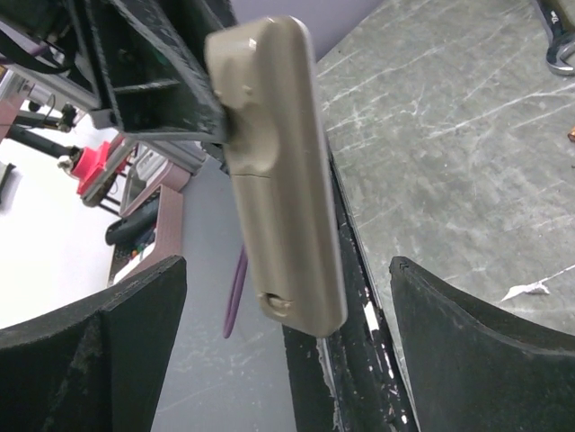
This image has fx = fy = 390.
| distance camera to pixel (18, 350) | 6.4 centimeters |
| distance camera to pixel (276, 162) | 14.5 centimeters |
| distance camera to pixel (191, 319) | 60.2 centimeters |
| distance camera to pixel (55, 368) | 7.2 centimeters |
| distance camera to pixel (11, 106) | 86.4 centimeters |
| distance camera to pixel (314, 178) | 14.8 centimeters |
